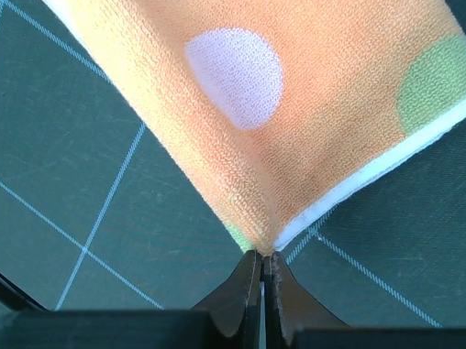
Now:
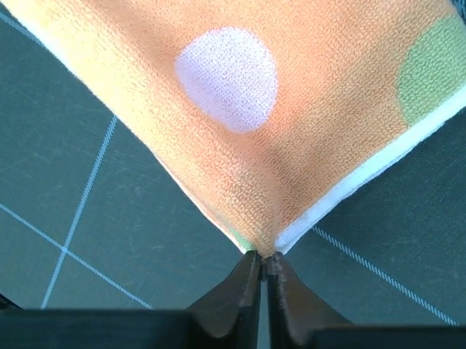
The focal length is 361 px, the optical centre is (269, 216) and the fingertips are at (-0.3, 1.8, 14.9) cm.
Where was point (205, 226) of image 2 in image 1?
[221, 234]
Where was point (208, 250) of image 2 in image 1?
[222, 257]
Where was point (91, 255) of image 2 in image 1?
[109, 256]
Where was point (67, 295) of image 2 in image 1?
[84, 294]
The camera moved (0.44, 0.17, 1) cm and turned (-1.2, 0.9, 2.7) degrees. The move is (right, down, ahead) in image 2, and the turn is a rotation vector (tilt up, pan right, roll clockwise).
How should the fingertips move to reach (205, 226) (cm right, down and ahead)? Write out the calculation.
In image 1: (221, 234)
Lens distortion: small
With the camera's turn undone = (221, 234) rotated by (1.2, -0.9, -2.7) degrees = (216, 229)
Shift in x = 216 - 205 = 11 px
Pixels from centre = 216 - 269 = -53 px
Depth = (focal length × move right - pixels from centre × move ahead) / shift = (361 × 0.44 - (-53) × 1) / 11 = (158.84 - (-53)) / 11 = 211.84 / 11 = 19.3 cm
Right of the camera = (x - centre x) × depth / focal length = (205 - 269) × 19.3 / 361 = -3.4 cm
Down from the camera = (y - centre y) × depth / focal length = (226 - 216) × 19.3 / 361 = 0.5 cm
Offset = (right, down, depth) - fingertips = (-3.4, 0.5, 19.3) - (-0.3, 1.8, 14.9) = (-3.1, -1.3, 4.4) cm
Is that point where the fingertips would close? no
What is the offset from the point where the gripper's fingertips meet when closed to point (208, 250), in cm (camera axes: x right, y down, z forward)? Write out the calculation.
In image 1: (222, 257)
Lens distortion: small
With the camera's turn undone = (222, 257) rotated by (1.2, -0.9, -2.7) degrees = (218, 252)
Shift in x = 218 - 208 = 10 px
Pixels from centre = 218 - 269 = -51 px
Depth = (focal length × move right - pixels from centre × move ahead) / shift = (361 × 0.44 - (-51) × 1) / 10 = (158.84 - (-51)) / 10 = 209.84 / 10 = 21.0 cm
Right of the camera = (x - centre x) × depth / focal length = (208 - 269) × 21.0 / 361 = -3.5 cm
Down from the camera = (y - centre y) × depth / focal length = (250 - 216) × 21.0 / 361 = 2.0 cm
Offset = (right, down, depth) - fingertips = (-3.5, 2.0, 21.0) - (-0.3, 1.8, 14.9) = (-3.2, 0.2, 6.1) cm
Is that point where the fingertips would close? no
